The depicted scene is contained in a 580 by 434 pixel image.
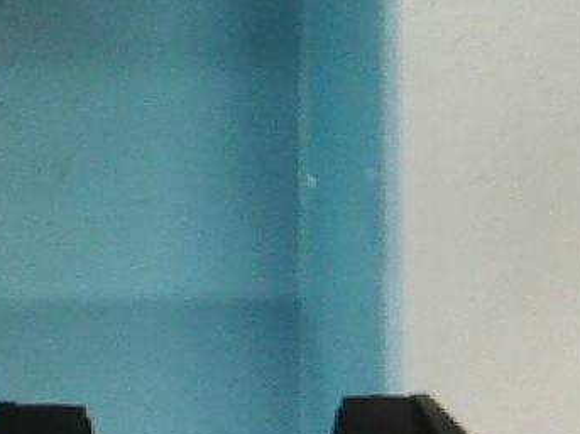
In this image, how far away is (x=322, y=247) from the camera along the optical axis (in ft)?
0.942

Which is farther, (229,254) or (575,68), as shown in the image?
(575,68)

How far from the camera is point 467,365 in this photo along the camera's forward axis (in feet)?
0.972

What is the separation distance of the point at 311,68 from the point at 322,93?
0.042 feet

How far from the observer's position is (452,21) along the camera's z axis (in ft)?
1.077

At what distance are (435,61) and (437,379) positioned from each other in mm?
119

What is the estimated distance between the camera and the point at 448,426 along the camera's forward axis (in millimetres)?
102

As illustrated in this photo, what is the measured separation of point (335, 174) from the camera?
28.4 centimetres

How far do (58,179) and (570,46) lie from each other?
0.654 ft

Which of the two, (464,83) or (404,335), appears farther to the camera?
(464,83)

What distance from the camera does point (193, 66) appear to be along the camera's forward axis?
30.7 centimetres

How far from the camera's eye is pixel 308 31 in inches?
12.33

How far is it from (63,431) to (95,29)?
0.770 ft

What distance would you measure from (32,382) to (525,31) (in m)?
0.223

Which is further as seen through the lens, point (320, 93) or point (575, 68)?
point (575, 68)

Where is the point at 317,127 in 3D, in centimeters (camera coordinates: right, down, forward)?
(0.9, -3.2, 29.9)

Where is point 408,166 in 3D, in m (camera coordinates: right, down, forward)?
(0.043, -0.019, 0.311)

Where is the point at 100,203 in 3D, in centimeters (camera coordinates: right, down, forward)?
(-6.7, -0.5, 29.3)

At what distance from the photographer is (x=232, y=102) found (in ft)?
1.001

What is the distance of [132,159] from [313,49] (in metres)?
0.078

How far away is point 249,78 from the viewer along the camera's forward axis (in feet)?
1.009
